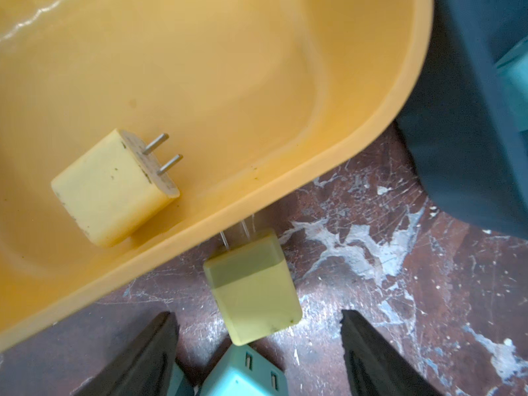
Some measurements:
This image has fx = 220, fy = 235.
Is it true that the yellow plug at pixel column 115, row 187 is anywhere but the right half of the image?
Yes.
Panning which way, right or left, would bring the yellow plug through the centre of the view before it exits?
Left.
